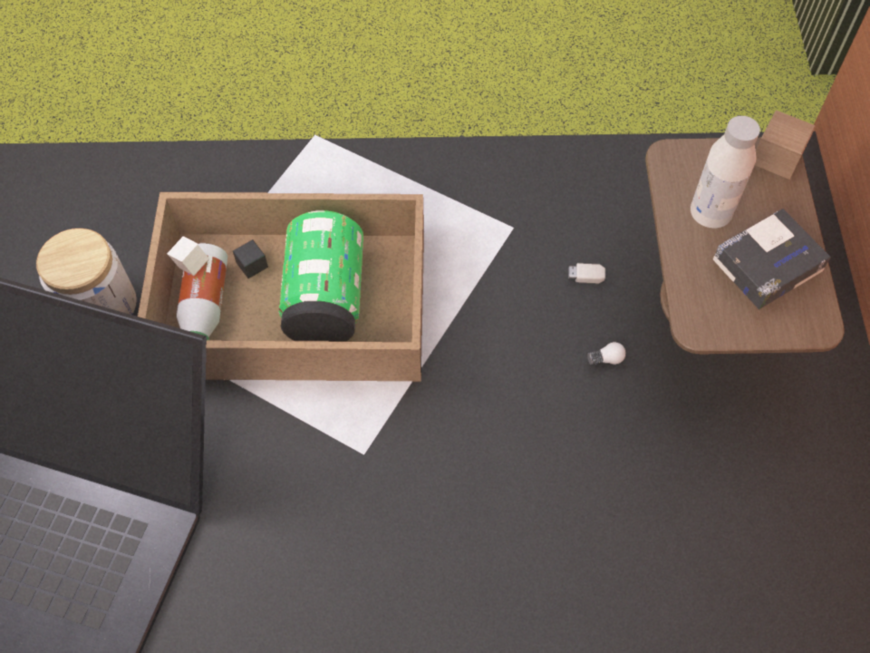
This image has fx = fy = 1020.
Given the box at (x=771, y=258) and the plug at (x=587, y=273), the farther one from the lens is the plug.
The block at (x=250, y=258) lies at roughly 117.5 cm from the camera.
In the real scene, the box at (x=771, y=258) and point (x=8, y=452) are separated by 80.9 cm, point to point.
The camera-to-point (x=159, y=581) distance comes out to 101.1 cm.
